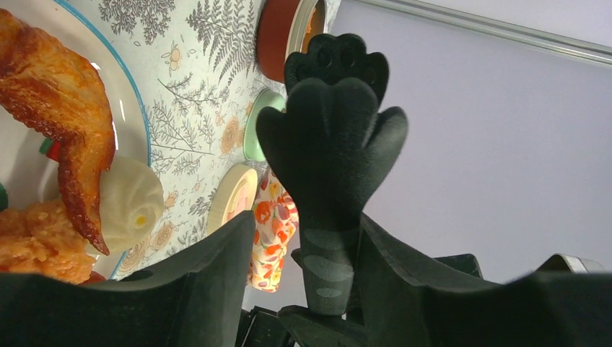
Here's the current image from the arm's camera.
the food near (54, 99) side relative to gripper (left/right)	left
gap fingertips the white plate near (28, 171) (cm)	13.3
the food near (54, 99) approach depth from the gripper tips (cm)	2.3
